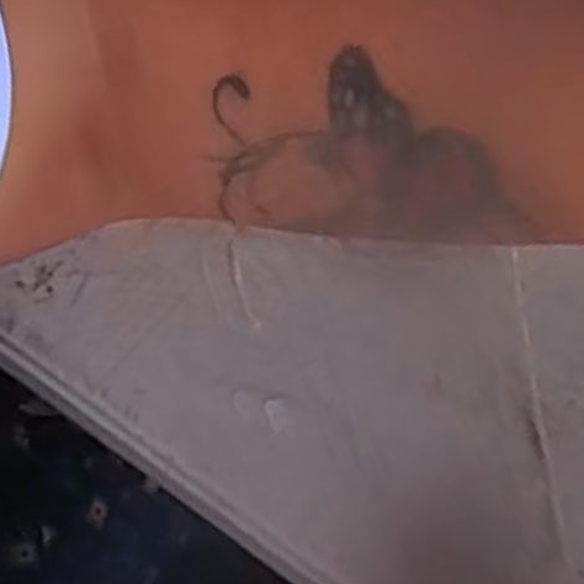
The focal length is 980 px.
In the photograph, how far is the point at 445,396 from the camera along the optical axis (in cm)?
30.6

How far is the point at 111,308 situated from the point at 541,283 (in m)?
0.14

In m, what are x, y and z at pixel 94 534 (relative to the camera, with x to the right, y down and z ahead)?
(-0.090, 0.111, 0.481)

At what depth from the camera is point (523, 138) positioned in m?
0.20

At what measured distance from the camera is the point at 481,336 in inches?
12.27

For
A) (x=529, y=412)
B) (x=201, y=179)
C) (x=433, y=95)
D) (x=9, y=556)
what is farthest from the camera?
(x=9, y=556)

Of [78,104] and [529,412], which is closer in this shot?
[78,104]

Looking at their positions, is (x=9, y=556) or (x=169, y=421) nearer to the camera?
(x=169, y=421)

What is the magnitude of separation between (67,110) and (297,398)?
0.419 feet

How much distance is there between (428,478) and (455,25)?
14.9 centimetres

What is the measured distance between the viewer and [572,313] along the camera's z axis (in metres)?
0.31

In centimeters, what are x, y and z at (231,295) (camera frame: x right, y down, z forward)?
(-1.9, 0.1, 32.4)

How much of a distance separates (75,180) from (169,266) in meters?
0.10

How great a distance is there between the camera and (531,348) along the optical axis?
0.31 metres

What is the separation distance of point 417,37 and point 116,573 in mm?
358

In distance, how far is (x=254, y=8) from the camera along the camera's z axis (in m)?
0.20

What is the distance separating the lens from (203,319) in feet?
1.06

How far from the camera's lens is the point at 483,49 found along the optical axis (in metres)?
0.20

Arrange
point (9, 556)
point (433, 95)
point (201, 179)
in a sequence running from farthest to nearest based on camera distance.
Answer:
point (9, 556), point (201, 179), point (433, 95)

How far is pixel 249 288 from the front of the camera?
32.4 centimetres

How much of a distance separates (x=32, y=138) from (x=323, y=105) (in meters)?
0.07

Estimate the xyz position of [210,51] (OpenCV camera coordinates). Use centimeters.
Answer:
(-1.7, -5.0, 20.5)
